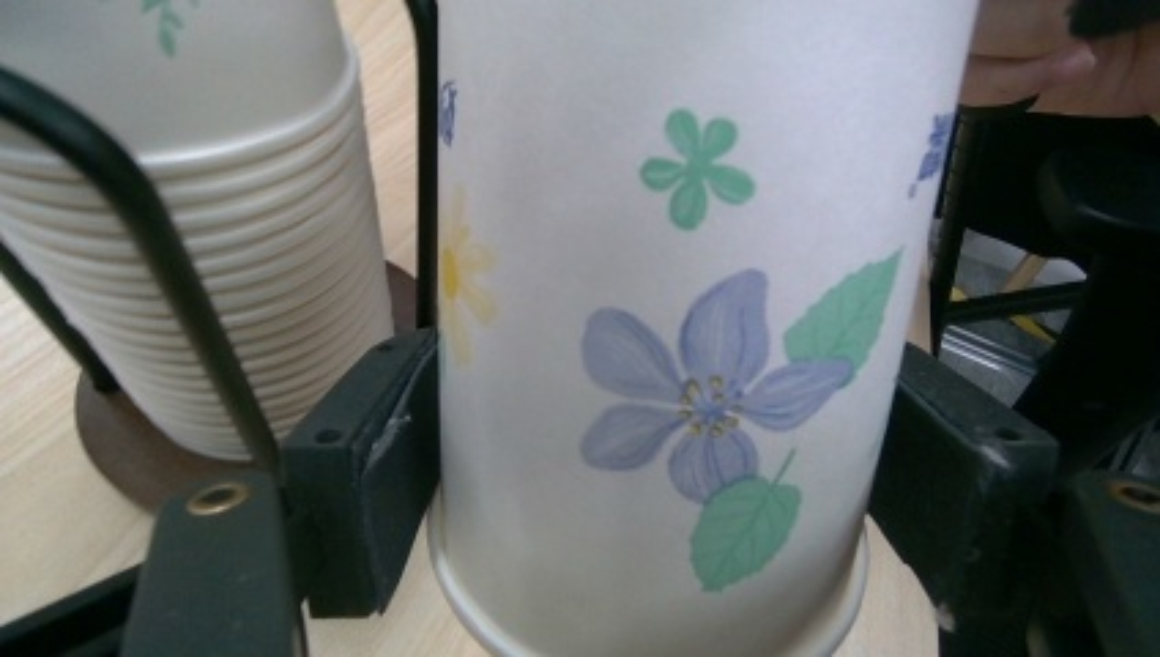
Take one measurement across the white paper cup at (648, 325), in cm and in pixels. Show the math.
Actual size ≈ 4.7 cm
Opposite edges: (440, 321), (902, 331)
Apparent size = √((902 − 440)² + (331 − 321)²) = 462 px
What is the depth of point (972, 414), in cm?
6.3
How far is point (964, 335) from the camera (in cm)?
130.2
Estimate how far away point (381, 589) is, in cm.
6.6
